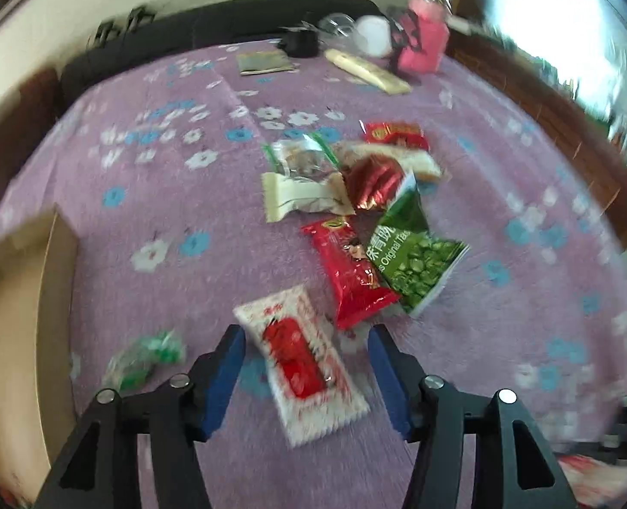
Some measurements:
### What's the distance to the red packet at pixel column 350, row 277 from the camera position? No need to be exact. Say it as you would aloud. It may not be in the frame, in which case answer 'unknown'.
five inches

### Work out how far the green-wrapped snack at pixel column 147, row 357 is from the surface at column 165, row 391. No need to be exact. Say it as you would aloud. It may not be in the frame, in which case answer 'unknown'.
two inches

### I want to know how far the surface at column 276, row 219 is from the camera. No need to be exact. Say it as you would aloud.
six inches

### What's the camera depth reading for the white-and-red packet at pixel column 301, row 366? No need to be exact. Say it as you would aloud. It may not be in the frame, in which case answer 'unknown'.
five inches

